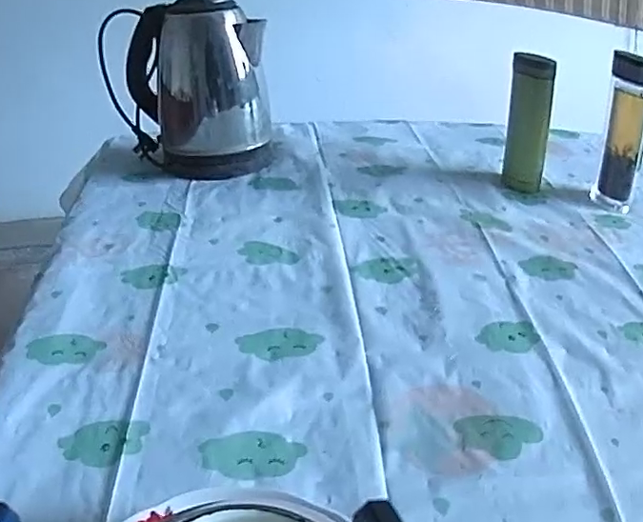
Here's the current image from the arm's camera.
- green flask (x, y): [527, 122]
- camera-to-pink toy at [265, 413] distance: no pink toy visible
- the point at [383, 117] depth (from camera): 2.149 meters
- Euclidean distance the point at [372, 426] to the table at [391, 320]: 0.132 meters
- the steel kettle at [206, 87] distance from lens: 0.744 meters
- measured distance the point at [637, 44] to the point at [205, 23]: 2.087 meters
